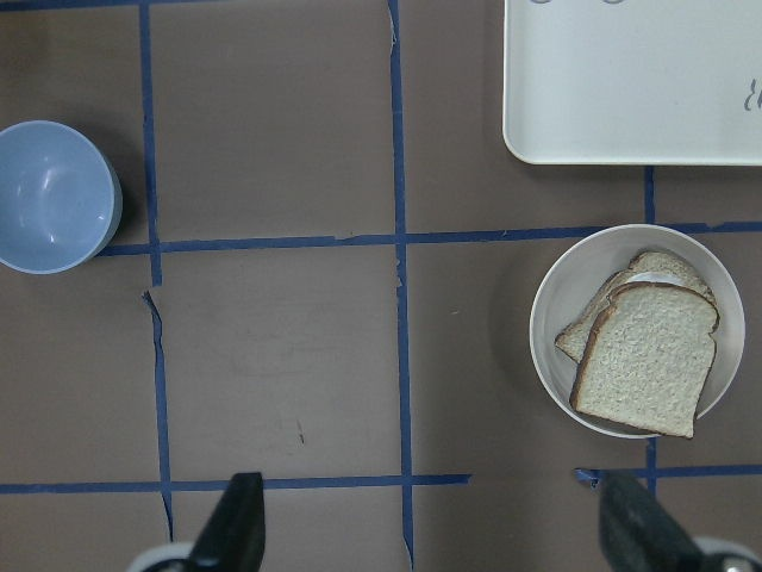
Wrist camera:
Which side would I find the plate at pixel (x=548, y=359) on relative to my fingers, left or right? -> From what I can see, right.
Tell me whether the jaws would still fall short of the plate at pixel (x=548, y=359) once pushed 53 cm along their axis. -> No.
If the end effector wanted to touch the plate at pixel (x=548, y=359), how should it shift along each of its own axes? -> The gripper should go 14.1 cm right, 5.2 cm down and 36.4 cm forward.
